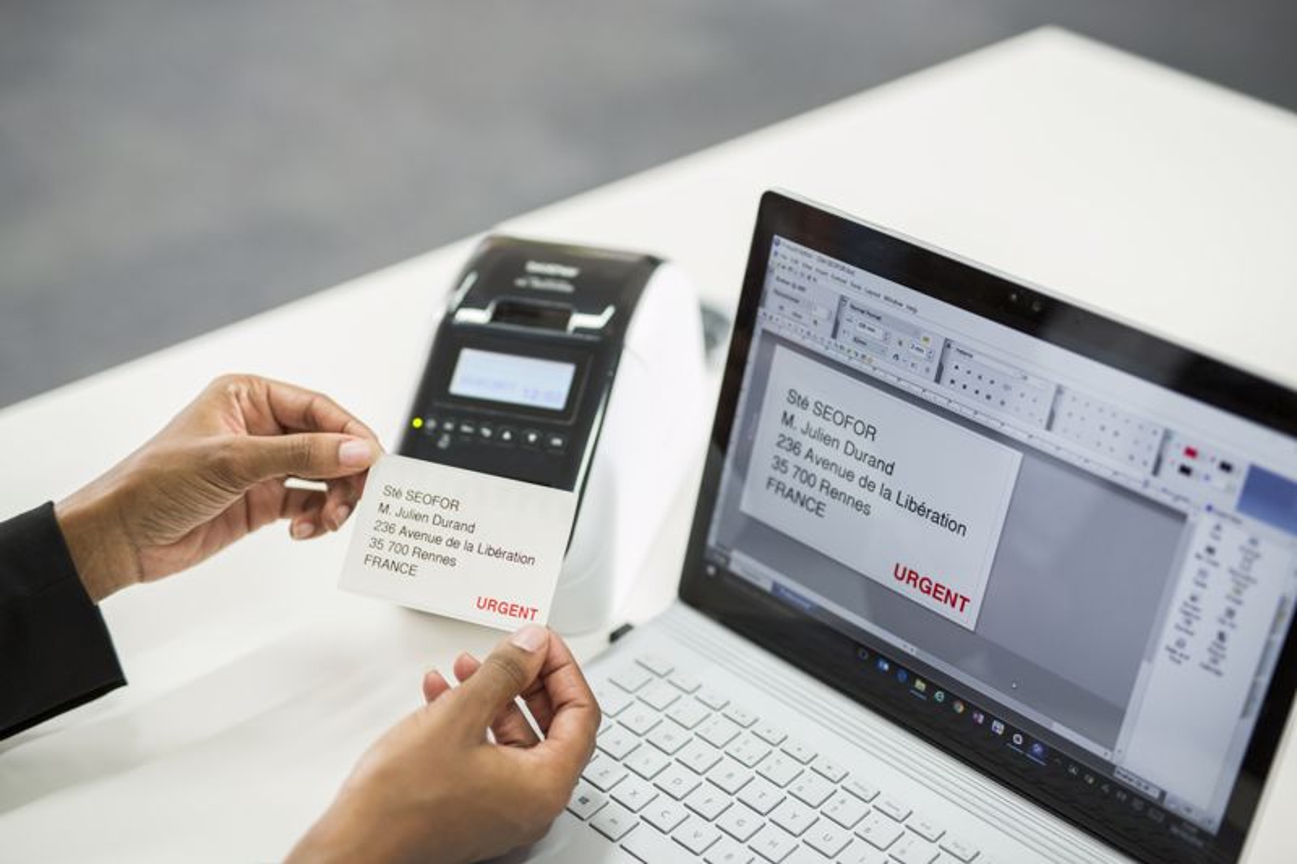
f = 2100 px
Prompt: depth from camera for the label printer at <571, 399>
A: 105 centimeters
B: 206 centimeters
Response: A

